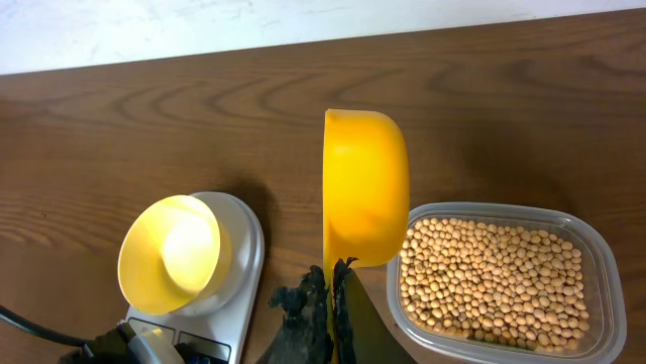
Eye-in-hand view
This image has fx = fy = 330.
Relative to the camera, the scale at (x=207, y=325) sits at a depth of 13.7 in.
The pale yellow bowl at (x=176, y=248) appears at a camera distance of 14.6 in.
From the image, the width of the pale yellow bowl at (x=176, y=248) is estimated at 4.8 in.
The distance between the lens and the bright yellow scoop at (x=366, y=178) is 3.8 in.
